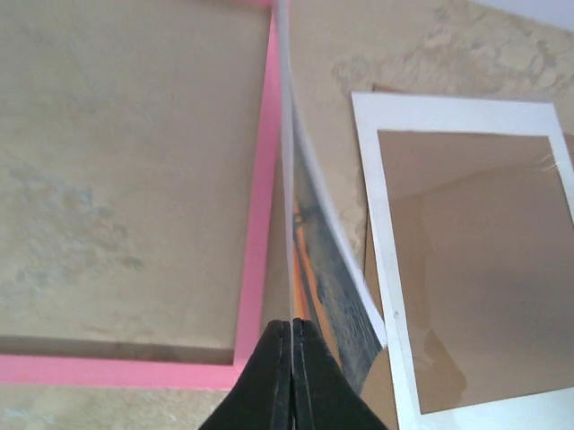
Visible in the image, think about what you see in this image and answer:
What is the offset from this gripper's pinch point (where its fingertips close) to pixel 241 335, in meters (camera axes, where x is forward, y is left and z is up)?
(0.227, 0.044, -0.076)

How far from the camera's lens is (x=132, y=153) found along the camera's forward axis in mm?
342

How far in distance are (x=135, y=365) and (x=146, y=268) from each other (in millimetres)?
84

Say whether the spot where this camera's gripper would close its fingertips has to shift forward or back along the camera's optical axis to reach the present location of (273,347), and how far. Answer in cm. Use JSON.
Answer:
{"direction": "back", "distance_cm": 2.1}

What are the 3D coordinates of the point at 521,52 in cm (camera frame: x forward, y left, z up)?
(50.0, -33.7, 23.6)

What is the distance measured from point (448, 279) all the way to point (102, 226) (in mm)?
356

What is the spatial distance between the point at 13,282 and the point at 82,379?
0.331 ft

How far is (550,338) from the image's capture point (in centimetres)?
39.1

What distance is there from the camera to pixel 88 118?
340 millimetres

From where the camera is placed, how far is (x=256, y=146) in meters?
0.37

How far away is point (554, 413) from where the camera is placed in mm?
370

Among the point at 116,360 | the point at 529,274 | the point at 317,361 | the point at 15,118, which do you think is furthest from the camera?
the point at 529,274

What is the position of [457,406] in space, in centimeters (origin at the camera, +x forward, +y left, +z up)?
(34.8, -17.0, -19.1)

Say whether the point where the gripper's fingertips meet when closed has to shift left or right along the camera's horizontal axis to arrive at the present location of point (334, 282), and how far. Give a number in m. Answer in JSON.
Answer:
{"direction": "right", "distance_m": 0.046}

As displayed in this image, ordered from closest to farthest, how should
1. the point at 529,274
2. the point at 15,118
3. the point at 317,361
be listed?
the point at 317,361
the point at 15,118
the point at 529,274

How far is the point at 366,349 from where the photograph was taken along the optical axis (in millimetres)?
342

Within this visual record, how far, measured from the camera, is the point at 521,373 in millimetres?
373

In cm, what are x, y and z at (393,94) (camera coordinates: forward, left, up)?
(42.7, -12.8, 14.9)

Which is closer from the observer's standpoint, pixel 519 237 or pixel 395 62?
pixel 519 237

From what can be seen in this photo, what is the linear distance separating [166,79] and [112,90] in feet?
0.18

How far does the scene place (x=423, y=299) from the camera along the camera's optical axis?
0.37 metres

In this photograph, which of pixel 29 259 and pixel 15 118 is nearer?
pixel 29 259

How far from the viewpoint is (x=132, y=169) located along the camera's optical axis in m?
0.34

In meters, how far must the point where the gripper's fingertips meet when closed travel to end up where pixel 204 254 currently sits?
0.25

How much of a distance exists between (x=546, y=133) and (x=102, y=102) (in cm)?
54.9

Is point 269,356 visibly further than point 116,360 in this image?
No

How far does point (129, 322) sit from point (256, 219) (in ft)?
0.49
